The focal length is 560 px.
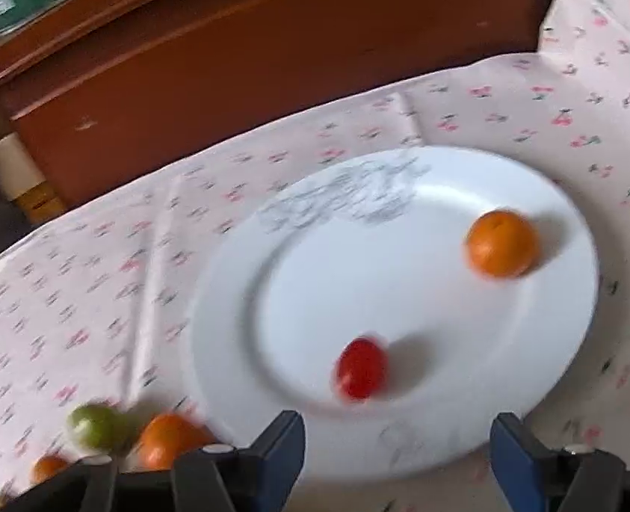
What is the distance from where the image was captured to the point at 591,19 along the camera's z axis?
1.030 feet

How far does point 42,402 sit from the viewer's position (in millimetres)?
313

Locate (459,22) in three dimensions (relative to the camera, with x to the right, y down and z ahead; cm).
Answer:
(10.2, -17.5, 37.8)

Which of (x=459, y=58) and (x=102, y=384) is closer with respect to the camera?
(x=102, y=384)

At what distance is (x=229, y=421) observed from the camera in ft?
0.772

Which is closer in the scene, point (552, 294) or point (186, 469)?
point (186, 469)

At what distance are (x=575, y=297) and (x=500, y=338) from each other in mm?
37

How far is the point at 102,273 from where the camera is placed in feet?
1.254

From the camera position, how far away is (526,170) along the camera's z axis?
280 millimetres

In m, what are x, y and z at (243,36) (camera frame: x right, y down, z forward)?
(-0.055, -0.157, 0.379)

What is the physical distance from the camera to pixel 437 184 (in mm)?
306

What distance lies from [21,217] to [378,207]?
520 millimetres

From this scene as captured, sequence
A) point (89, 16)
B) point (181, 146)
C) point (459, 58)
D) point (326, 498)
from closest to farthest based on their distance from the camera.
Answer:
point (326, 498) < point (89, 16) < point (459, 58) < point (181, 146)

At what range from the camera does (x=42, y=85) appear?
0.386 meters

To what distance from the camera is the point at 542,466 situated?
0.089 m

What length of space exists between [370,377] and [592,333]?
97mm

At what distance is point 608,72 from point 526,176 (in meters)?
0.115

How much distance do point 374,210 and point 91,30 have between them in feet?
0.808

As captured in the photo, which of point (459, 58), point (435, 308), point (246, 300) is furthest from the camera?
point (459, 58)

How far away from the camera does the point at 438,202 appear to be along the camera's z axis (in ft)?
0.988

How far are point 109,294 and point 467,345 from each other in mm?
245

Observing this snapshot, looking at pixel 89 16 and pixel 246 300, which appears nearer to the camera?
pixel 246 300

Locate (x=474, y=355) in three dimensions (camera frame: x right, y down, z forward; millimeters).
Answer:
(67, 42, 226)
